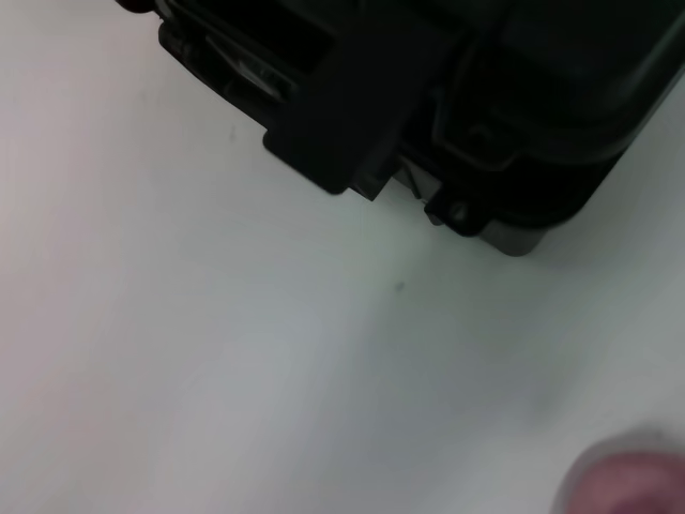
i need the depth for point (130, 320)
I need it in cm.
About 33.9 centimetres.
i need the depth for point (386, 362)
I need it in cm.
About 30.5 centimetres.
i need the depth for point (257, 71)
I need it in cm.
About 25.9 centimetres.
i need the depth for point (191, 96)
I need it in cm.
About 35.1 centimetres.
i need the depth for point (455, 290)
I need it in cm.
About 30.2 centimetres.
i need the depth for point (88, 54)
I need it in cm.
About 37.2 centimetres.
camera to point (299, 349) distance pls
I need it in cm.
That's 31.5 centimetres.
